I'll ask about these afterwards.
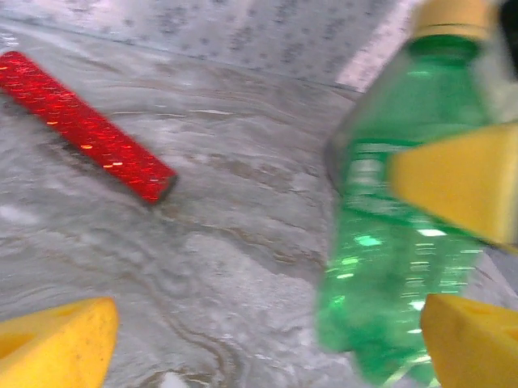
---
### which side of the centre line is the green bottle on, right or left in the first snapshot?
right

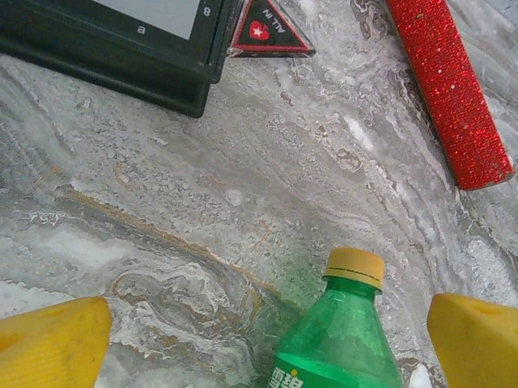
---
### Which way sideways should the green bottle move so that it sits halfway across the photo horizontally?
left

